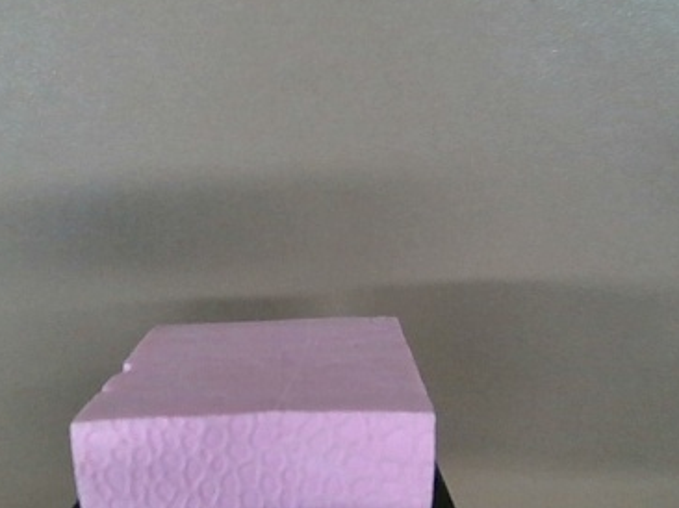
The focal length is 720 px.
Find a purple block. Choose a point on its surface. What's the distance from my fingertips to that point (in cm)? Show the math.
Where the fingertips would meet: at (272, 475), depth ≈ 16.4 cm
Purple block: at (255, 457), depth ≈ 11.2 cm
Forward = object depth − fingertip depth = 11.2 − 16.4 = -5.2 cm
Right of the fingertips ≈ 0.1 cm
Down from the fingertips ≈ -2.2 cm
Total distance = √(forward² + right² + down²) = √((-5.2)² + 0.1² + (-2.2)²) = 5.6 cm
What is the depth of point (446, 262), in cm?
23.9
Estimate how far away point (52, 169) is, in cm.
25.6
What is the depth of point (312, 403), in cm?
11.6
